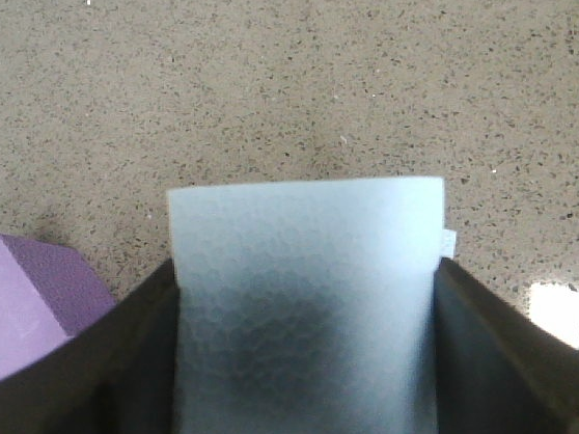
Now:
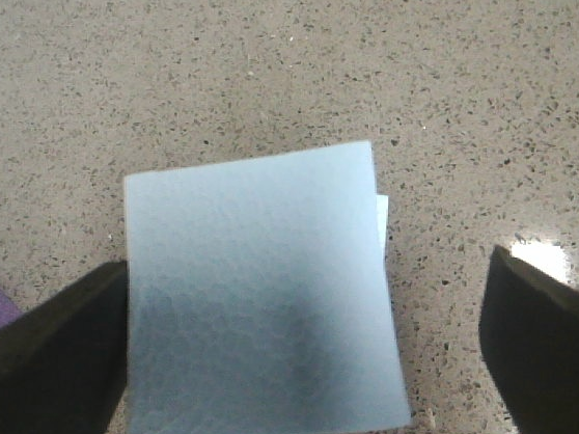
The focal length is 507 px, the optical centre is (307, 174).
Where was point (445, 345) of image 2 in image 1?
hidden
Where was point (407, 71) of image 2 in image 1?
[484, 115]
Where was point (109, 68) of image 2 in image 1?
[206, 73]
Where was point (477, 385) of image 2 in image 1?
hidden
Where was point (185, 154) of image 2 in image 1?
[266, 162]
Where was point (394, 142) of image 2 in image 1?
[464, 181]
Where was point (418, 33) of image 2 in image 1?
[499, 82]
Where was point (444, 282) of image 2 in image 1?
hidden
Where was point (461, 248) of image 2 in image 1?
[515, 289]
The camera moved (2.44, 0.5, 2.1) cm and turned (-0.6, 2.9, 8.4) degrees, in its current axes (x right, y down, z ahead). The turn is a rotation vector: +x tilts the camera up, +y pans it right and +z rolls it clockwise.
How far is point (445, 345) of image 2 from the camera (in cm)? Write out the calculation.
Same point in image 1: hidden, so can't triangulate
Depth ≈ 21.5 cm
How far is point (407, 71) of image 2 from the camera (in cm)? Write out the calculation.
Same point in image 1: (484, 115)
Lens distortion: small
With the camera's turn undone = (484, 115) rotated by (0.6, -2.9, -8.4) degrees = (445, 88)
Disparity in x = 445 - 407 = 38 px
Pixels from centre = 445 - 307 = 138 px
Depth = (focal length × move right - pixels from centre × move ahead) / disparity = (507 × 2.44 - 138 × 2.1) / 38 = (1237.08 - 289.8) / 38 = 947.28 / 38 = 24.9 cm
